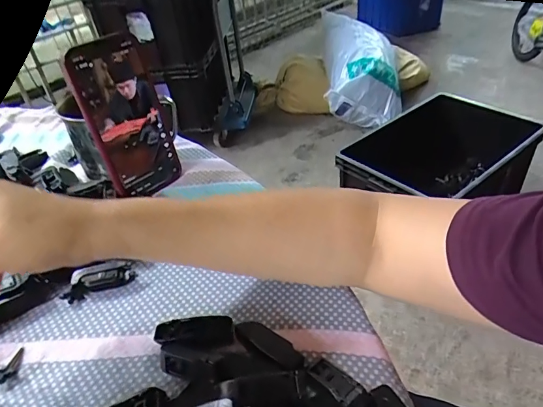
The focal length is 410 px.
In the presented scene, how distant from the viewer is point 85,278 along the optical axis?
1.142ft

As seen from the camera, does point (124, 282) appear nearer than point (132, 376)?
No

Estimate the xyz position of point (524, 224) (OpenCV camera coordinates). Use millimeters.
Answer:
(139, 12, 228)

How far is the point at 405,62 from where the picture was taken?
8.015 ft

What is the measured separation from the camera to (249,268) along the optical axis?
31.6cm

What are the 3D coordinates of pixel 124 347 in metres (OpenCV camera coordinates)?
(-0.109, 0.107, 0.307)

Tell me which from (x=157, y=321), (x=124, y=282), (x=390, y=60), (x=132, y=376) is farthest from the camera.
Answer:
(x=390, y=60)

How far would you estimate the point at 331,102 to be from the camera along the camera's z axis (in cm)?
198.4

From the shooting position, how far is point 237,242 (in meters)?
0.300

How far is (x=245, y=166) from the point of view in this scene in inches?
79.83

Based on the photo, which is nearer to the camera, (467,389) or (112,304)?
(112,304)

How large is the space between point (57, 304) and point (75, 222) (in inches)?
5.17

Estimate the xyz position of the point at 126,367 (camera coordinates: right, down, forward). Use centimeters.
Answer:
(-10.3, 11.6, 29.4)

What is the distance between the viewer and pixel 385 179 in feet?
4.110

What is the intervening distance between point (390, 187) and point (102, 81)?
1.030 metres

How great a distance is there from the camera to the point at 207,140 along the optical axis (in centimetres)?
203.3

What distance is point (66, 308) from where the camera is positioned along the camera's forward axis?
34.2 cm

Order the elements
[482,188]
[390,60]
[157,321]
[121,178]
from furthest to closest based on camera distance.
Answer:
[390,60] > [482,188] > [121,178] > [157,321]

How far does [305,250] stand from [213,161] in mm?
230

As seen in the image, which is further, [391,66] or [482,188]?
[391,66]

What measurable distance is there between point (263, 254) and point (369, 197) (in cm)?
9.2

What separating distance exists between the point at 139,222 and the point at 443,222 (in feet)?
0.690

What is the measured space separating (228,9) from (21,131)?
1696 mm
